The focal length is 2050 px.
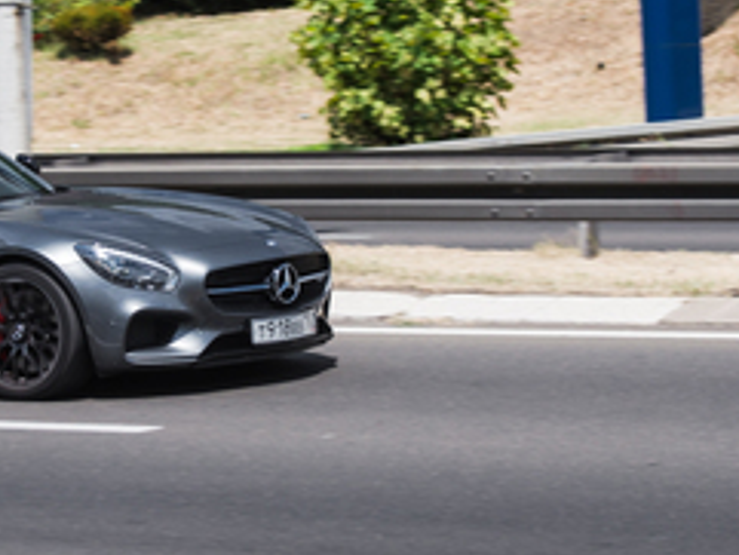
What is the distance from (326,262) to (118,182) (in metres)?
5.02

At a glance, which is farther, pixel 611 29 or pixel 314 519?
pixel 611 29

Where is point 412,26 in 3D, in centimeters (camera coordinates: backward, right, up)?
(-2409, 51, 297)

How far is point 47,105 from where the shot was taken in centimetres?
3135

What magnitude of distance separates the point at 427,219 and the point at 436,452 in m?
5.23

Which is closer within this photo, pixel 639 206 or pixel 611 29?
pixel 639 206

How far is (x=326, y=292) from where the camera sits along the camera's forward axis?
33.9 ft

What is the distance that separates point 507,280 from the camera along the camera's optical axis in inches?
524

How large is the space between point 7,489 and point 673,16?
1418 cm

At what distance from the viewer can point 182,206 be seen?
10.4 m

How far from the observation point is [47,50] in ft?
108

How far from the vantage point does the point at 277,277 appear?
997 cm

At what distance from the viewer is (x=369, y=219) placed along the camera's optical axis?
1387cm

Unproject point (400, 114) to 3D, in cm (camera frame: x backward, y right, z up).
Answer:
(-2440, 37, 194)

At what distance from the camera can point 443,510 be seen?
25.2 ft

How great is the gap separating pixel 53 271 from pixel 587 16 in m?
23.4

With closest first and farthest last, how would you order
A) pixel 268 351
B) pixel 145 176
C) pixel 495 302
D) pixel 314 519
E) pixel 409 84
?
pixel 314 519 → pixel 268 351 → pixel 495 302 → pixel 145 176 → pixel 409 84

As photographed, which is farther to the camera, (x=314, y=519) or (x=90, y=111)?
(x=90, y=111)

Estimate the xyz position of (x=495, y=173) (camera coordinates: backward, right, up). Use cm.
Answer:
(-1387, 85, 71)

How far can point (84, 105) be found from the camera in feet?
103

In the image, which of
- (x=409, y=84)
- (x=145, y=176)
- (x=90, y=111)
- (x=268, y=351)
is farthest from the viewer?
(x=90, y=111)

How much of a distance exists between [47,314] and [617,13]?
23.3 metres

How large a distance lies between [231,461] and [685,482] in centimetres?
190
